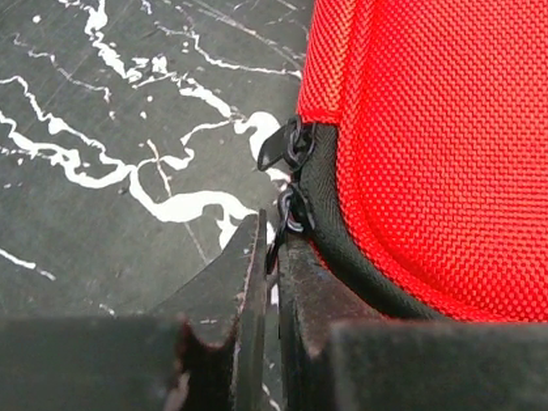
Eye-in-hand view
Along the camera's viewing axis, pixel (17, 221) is 21.6cm out.
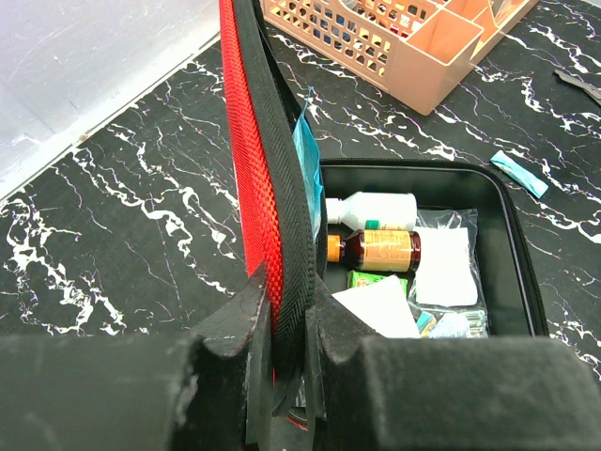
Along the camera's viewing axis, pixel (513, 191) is 45.7cm out.
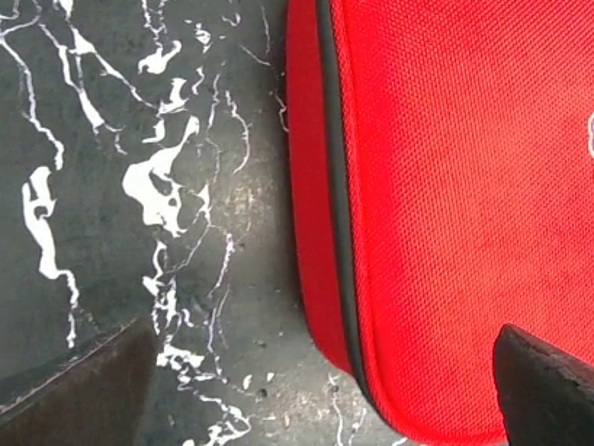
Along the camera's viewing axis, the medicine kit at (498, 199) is 20.3cm out.
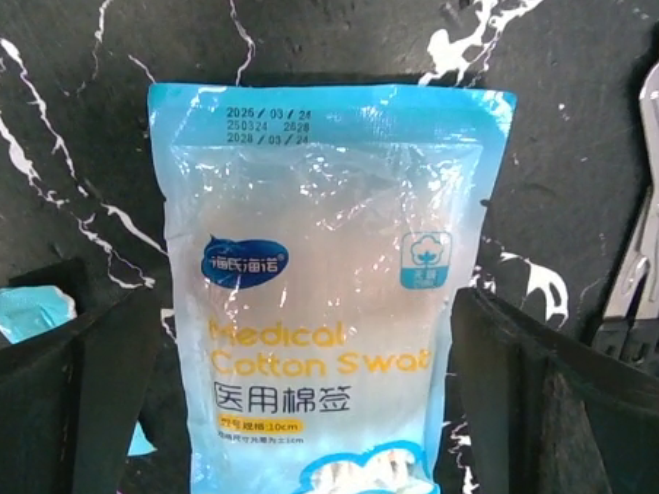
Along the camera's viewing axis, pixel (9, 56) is 13.4cm out.
